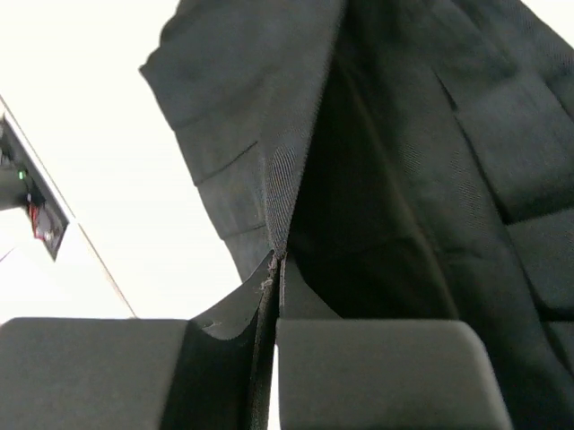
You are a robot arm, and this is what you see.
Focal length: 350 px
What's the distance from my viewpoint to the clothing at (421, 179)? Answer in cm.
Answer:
Around 17 cm
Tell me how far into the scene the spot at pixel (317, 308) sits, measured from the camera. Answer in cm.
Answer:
Around 9 cm
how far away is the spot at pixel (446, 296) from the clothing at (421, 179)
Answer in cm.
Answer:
Around 6 cm
